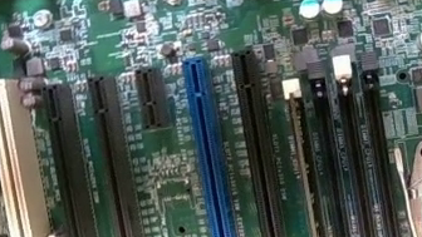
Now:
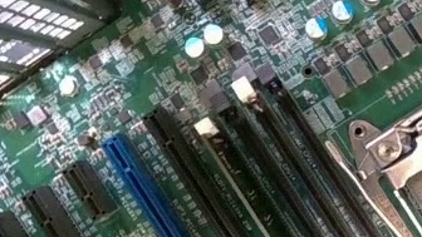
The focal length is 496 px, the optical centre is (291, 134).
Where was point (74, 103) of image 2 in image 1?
[171, 12]
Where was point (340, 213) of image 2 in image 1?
[375, 220]
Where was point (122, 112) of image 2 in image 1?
[213, 39]
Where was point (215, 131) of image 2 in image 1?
[299, 94]
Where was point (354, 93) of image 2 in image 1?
out of view
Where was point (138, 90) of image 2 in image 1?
[237, 26]
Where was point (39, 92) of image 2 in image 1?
out of view
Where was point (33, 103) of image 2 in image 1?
out of view
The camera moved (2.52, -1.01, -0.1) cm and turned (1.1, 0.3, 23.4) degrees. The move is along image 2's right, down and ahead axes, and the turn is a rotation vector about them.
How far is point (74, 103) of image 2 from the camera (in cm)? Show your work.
Same point in image 1: (171, 12)
Lens distortion: small
Without the rotation = (171, 12) rotated by (-1.1, -0.3, -23.4) degrees = (132, 80)
Disparity in x = 132 - 74 = 58 px
Pixels from centre = 132 - 291 = -159 px
Depth = (focal length · move right - pixels from centre · move ahead) / disparity = (496 · 2.52 - (-159) · (-0.1)) / 58 = (1249.92 - 15.9) / 58 = 1234.02 / 58 = 21.3 cm
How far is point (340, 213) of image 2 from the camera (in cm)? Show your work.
Same point in image 1: (375, 220)
Lens distortion: small
Without the rotation = (375, 220) rotated by (-1.1, -0.3, -23.4) degrees = (402, 189)
Disparity in x = 402 - 340 = 62 px
Pixels from centre = 402 - 291 = 111 px
Depth = (focal length · move right - pixels from centre · move ahead) / disparity = (496 · 2.52 - 111 · (-0.1)) / 62 = (1249.92 - (-11.1)) / 62 = 1261.02 / 62 = 20.3 cm
